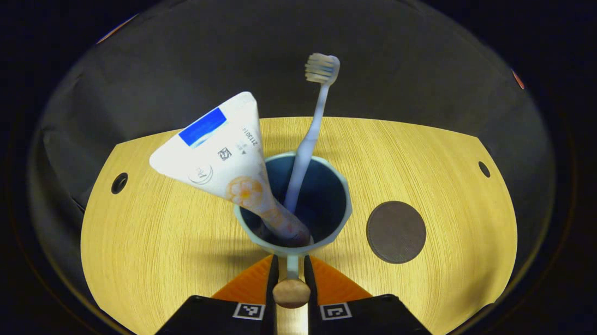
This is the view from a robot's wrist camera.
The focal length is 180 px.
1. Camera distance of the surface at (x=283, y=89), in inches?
11.2 inches or so.
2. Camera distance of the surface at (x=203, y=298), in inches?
2.3 inches or so.
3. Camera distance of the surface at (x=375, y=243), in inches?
8.8 inches or so.
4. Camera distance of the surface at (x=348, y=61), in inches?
9.0 inches or so.
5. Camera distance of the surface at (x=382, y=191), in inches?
11.1 inches or so.
